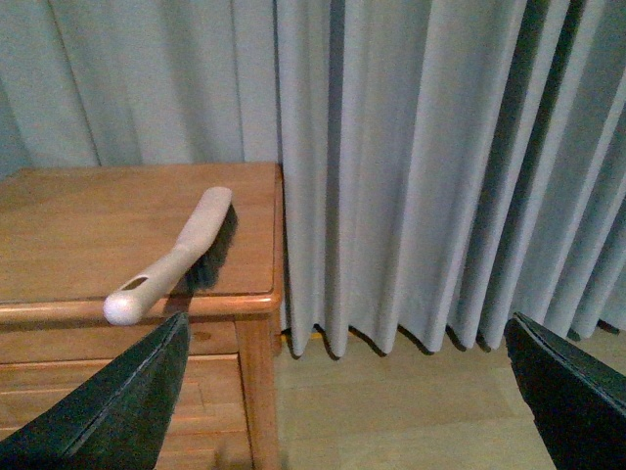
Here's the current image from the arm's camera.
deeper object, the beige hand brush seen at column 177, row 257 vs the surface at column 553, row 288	the surface at column 553, row 288
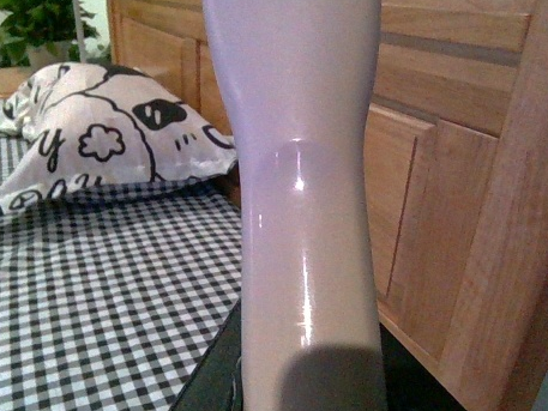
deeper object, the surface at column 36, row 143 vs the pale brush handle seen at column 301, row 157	the surface at column 36, row 143
